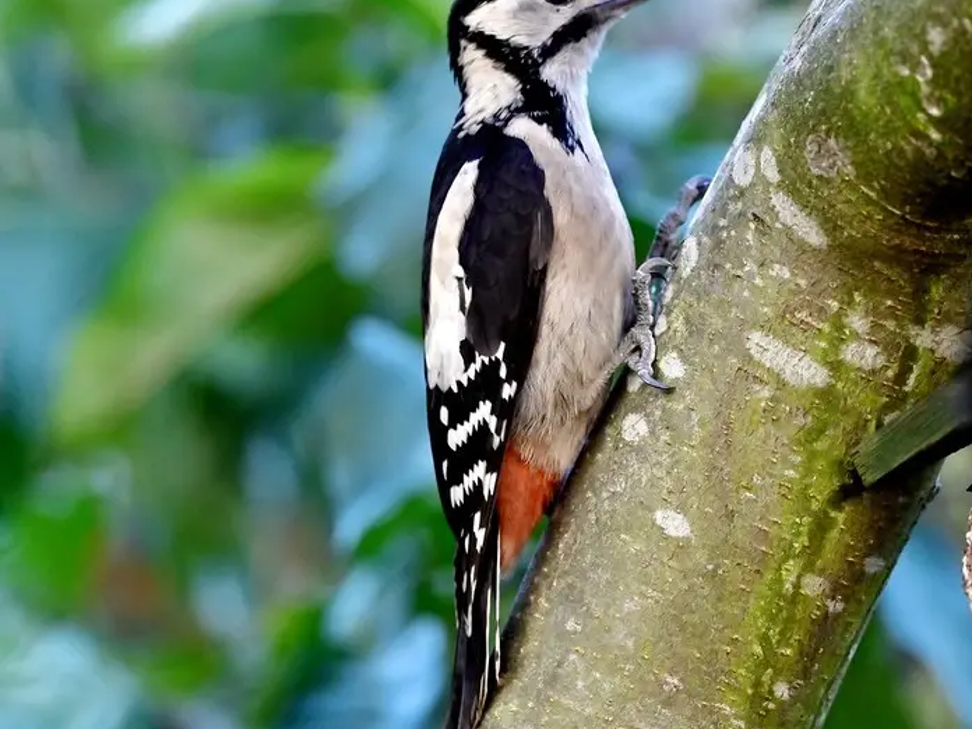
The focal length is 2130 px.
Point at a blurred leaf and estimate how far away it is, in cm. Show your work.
Location: (193, 284)
Endpoints: (53, 423), (319, 152)
Size in pixels = sqrt((319 - 53)^2 + (423 - 152)^2) = 380 px
Physical size ≈ 18.0 cm
Distance = focal length * physical size / size in pixels = 2130 * 18.0 / 380 = 100.9 cm
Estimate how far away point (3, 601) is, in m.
1.13
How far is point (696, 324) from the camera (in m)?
0.70
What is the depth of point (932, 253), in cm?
64.7
